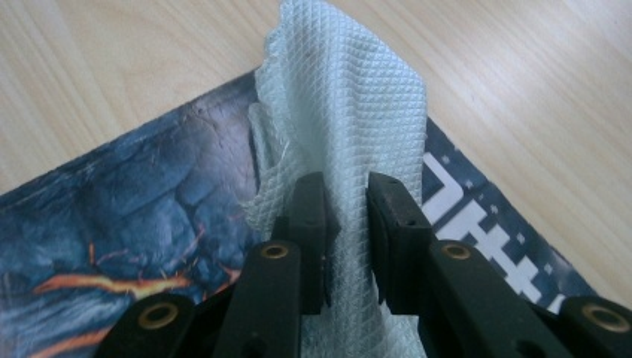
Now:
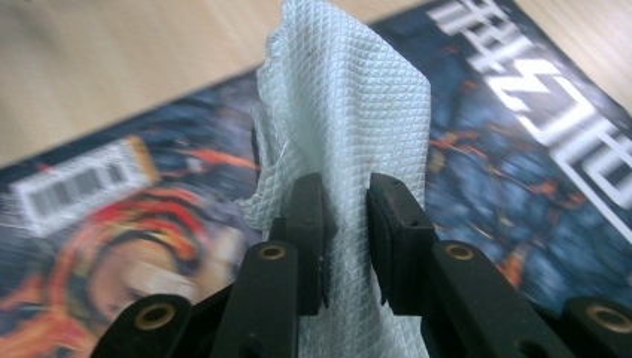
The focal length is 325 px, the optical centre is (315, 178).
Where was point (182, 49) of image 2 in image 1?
out of view
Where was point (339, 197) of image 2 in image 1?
moved
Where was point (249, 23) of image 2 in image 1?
[17, 119]
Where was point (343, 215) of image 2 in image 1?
moved
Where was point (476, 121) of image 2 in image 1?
hidden
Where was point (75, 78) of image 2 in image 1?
out of view
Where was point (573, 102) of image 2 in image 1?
[439, 182]
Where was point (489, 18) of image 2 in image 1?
hidden
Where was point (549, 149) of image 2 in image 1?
hidden
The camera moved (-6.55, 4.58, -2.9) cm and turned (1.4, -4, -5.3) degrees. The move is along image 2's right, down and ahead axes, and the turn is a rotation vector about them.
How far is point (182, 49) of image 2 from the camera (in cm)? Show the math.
In image 1: out of view, so can't triangulate
Estimated depth: about 14.3 cm
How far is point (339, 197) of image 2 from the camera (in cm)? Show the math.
In image 1: it moved, so can't triangulate
Estimated depth: about 8.7 cm
